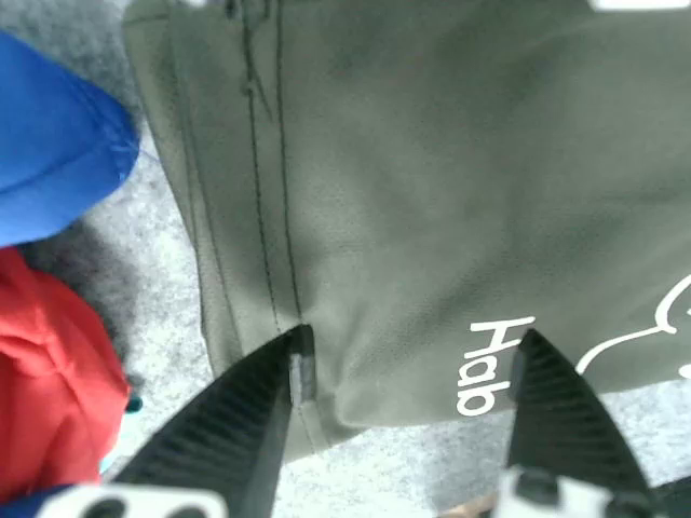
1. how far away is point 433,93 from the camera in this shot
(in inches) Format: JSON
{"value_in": 4.4}
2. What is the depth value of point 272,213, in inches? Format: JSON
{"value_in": 4.9}
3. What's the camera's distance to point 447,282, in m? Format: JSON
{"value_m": 0.141}
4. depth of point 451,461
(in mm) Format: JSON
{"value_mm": 217}
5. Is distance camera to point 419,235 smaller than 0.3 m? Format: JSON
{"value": true}
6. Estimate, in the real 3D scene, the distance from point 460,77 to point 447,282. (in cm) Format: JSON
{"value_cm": 5.7}
